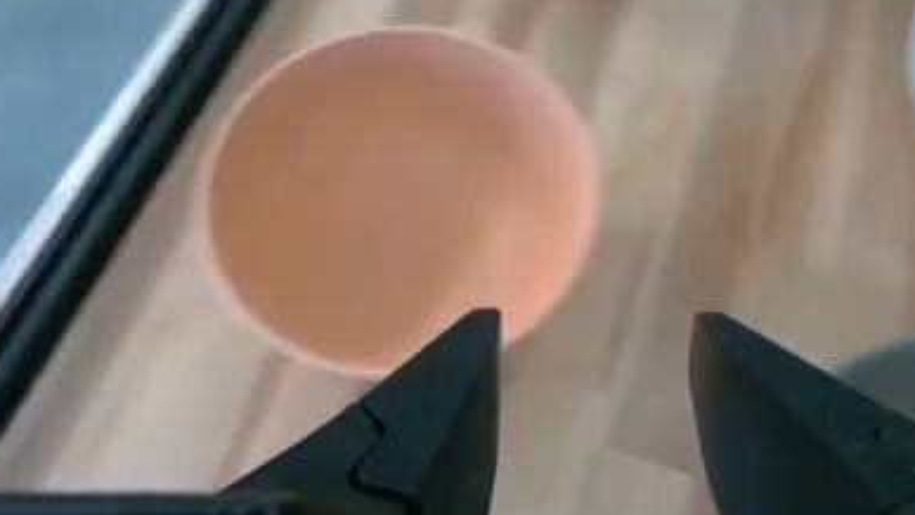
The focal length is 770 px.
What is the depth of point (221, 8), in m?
0.404
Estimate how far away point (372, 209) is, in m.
0.353
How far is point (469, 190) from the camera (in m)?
0.367
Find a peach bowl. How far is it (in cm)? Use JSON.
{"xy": [400, 173], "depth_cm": 36.0}
